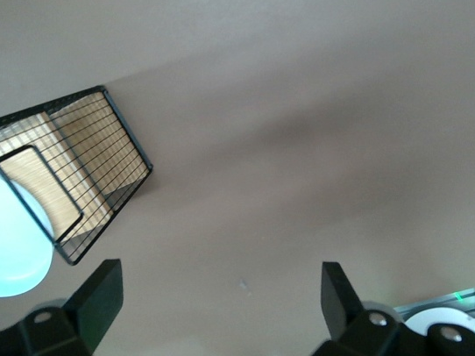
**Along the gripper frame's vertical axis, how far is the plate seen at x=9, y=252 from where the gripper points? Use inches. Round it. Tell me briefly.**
You'd move 4 in down.

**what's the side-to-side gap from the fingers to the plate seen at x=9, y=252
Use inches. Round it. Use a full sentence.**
The side offset from the fingertips to the plate seen at x=9, y=252 works out to 12 in to the left.

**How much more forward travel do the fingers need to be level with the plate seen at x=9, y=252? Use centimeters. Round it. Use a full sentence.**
Counting only the direction the gripper points, the plate seen at x=9, y=252 is ahead of the jaw tips by 27 cm.

